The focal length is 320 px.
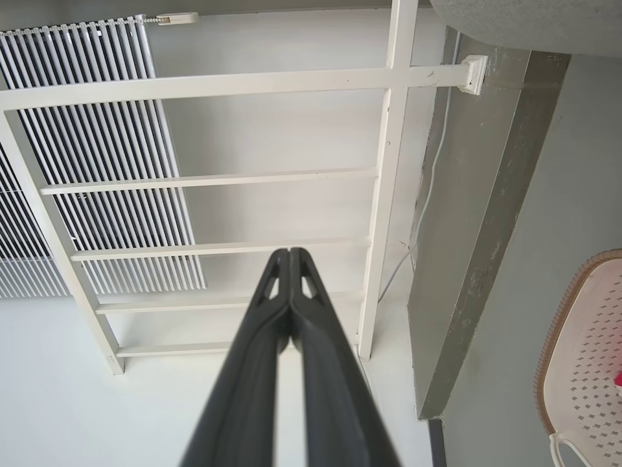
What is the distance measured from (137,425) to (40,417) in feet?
1.139

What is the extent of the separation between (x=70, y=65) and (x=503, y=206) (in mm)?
999

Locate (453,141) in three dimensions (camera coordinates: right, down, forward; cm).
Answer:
(34.1, -22.2, 79.2)

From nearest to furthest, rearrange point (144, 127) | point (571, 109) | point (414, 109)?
point (571, 109) < point (144, 127) < point (414, 109)

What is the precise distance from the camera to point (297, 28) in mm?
811

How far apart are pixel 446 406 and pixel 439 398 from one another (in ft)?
0.174

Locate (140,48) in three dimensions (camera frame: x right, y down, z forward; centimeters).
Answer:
(-38.1, -41.7, 66.7)

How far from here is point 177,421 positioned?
1.008 m

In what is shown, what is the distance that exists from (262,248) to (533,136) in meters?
0.619

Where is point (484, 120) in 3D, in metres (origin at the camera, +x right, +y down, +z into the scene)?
(0.347, -0.228, 0.666)

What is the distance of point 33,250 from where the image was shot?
3.231ft

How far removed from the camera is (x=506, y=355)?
29.32 inches

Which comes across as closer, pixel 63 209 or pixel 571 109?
pixel 571 109

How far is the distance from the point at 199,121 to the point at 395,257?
776mm

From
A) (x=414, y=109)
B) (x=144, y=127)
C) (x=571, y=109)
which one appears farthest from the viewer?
(x=414, y=109)

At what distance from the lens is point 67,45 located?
0.642 metres

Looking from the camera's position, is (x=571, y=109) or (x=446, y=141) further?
(x=446, y=141)

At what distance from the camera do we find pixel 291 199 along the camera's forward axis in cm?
104.7

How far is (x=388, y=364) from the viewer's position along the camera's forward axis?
43.40 inches

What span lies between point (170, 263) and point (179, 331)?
27.9 cm

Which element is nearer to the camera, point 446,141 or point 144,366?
point 446,141

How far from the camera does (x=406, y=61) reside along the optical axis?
0.644 m

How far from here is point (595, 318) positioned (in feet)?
1.370
